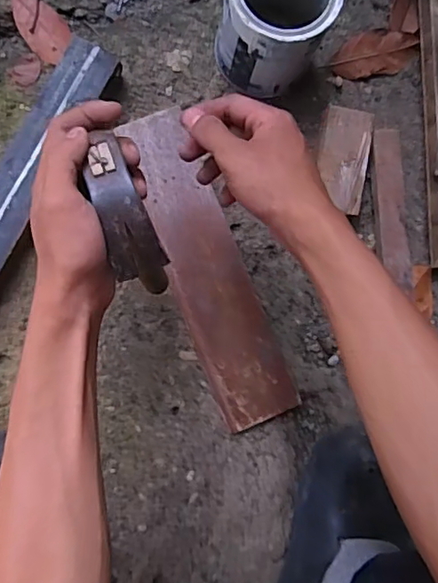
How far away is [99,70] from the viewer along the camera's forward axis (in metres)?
0.561

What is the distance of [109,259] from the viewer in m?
0.362

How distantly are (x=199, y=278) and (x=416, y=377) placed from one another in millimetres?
327

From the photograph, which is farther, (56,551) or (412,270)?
(412,270)

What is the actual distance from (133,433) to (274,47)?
1.371 ft

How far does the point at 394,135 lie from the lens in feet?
2.001

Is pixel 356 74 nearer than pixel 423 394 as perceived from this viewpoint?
No

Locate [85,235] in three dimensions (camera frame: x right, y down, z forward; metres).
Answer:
(-0.082, -0.035, 0.336)

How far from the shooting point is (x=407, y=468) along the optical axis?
296 mm

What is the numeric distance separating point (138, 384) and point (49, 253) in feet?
0.939

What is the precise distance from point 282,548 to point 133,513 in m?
0.165

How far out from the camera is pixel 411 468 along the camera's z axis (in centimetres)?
29.4

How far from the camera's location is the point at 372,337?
12.57 inches

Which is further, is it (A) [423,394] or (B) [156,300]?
(B) [156,300]

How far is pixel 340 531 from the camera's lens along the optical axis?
554 mm

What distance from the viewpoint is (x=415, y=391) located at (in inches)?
11.84

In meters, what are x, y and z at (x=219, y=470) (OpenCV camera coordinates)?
(0.000, 0.192, 0.605)

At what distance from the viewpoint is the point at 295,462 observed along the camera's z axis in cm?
62.4

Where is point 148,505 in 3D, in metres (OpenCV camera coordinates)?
(-0.075, 0.225, 0.595)

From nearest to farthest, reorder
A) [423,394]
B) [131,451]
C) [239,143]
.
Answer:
1. [423,394]
2. [239,143]
3. [131,451]

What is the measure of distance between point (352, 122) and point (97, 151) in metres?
0.339

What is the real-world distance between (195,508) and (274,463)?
0.317 feet

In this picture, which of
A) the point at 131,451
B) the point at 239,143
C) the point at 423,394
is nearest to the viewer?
the point at 423,394
